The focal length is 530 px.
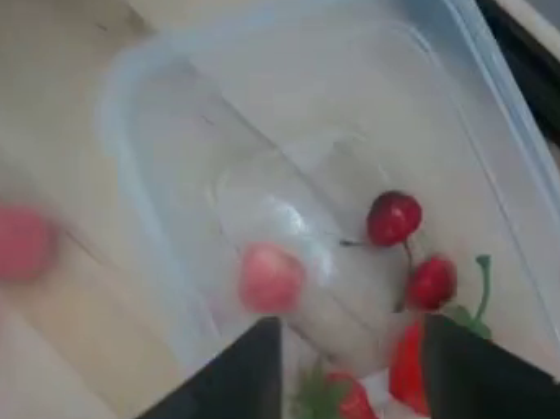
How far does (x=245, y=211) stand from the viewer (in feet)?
0.78

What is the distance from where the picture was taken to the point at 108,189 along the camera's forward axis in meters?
0.24

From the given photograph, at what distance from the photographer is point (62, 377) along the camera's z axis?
8.75 inches

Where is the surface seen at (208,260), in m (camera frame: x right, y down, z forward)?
(-0.031, 0.022, 0.233)

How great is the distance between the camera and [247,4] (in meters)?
0.26

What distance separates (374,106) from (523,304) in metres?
0.11

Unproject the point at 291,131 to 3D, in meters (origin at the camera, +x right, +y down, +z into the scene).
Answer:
(0.006, -0.036, 0.245)

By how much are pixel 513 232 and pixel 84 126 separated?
201mm

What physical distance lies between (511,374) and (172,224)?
182 mm

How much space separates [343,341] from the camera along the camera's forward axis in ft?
0.75

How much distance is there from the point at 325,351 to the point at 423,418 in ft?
0.17

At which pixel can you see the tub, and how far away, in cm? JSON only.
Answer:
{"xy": [333, 193], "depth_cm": 24.0}

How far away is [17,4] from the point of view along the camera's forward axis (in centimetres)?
25.4

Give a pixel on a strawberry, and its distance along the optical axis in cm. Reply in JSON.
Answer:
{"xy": [338, 413], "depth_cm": 19.9}

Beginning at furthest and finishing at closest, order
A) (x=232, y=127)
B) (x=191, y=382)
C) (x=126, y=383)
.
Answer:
(x=232, y=127) > (x=126, y=383) > (x=191, y=382)

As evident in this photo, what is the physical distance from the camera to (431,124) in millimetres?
247

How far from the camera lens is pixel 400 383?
0.21 m

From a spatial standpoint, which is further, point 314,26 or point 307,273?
point 314,26

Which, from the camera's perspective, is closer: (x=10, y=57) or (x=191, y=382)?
(x=191, y=382)
